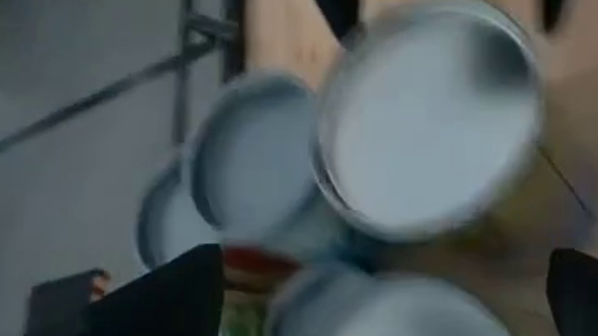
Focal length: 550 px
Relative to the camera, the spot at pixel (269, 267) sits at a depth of 252 mm.
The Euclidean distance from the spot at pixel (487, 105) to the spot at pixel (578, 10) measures 299 mm.
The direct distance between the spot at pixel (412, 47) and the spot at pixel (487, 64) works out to 24 mm.
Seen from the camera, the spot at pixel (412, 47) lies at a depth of 153 mm.
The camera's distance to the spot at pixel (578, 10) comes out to 372 mm.
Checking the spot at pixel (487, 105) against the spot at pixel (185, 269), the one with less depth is the spot at pixel (185, 269).
